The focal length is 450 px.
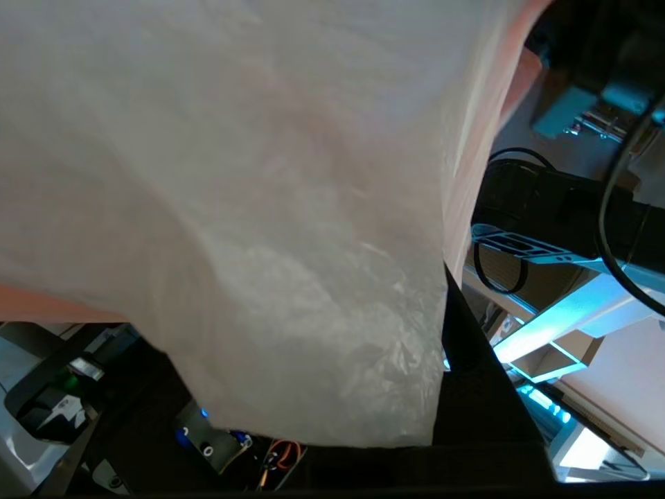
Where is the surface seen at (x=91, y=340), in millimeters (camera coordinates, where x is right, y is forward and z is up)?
(-272, 518, -103)

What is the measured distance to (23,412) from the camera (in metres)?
0.498

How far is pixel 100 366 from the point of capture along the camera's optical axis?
545 millimetres

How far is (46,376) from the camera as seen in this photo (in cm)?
50.7

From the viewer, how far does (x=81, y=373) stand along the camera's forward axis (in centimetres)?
54.0

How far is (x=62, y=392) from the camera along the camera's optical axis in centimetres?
53.2

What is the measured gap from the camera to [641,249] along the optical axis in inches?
13.25

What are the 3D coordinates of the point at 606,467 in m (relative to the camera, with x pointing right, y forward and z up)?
(1.250, 1.978, -0.995)

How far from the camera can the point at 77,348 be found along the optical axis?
51.9cm

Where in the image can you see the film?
(255, 242)

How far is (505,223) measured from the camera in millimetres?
382
